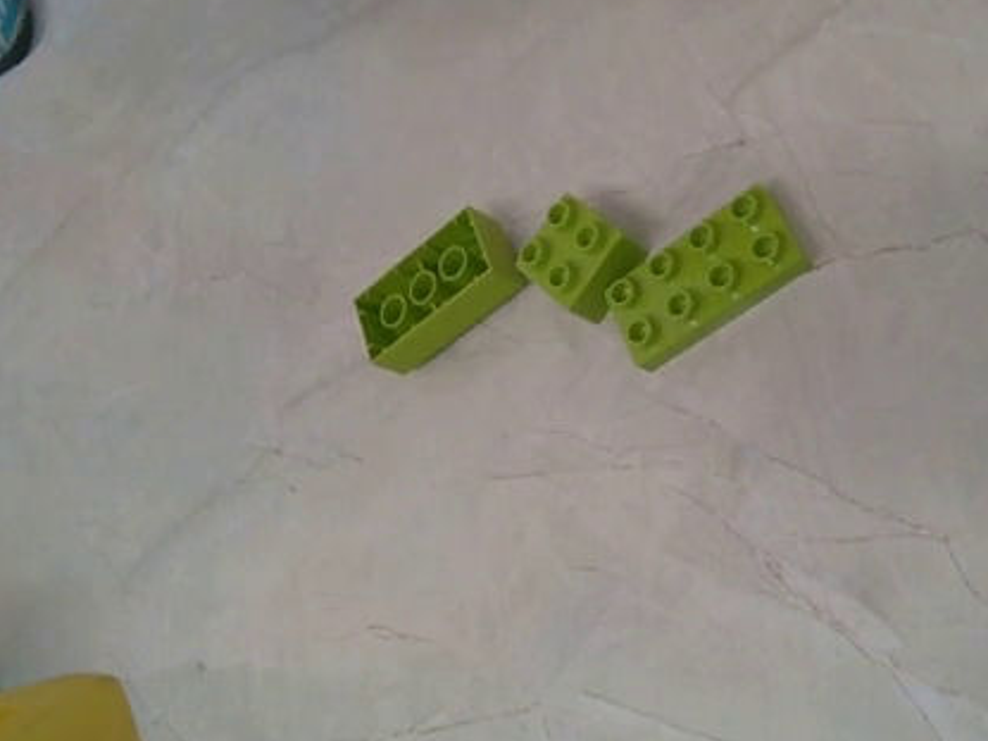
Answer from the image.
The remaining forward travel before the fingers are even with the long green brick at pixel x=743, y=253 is 8.2 in.
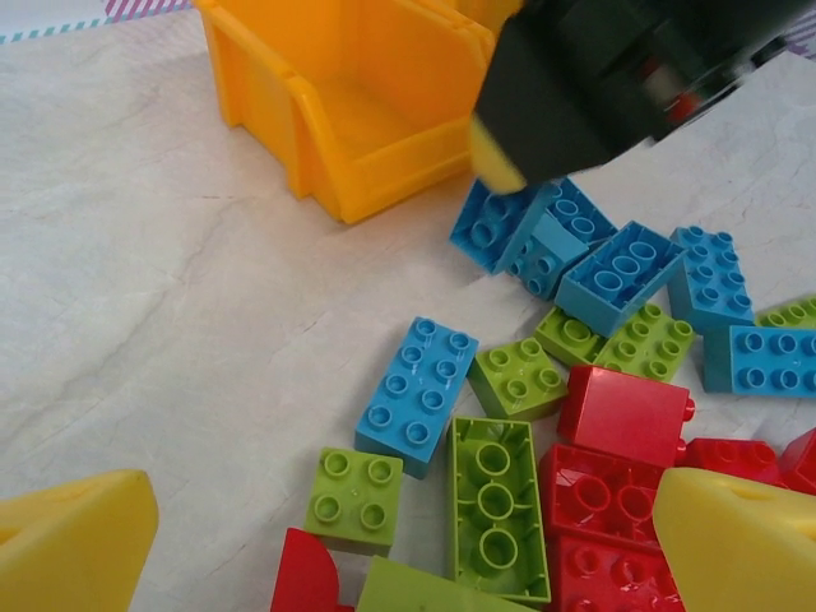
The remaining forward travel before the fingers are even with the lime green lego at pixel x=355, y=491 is 2.6 in.
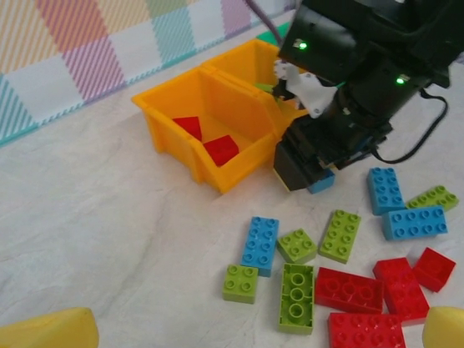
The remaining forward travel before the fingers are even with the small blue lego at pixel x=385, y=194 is 11.4 in.
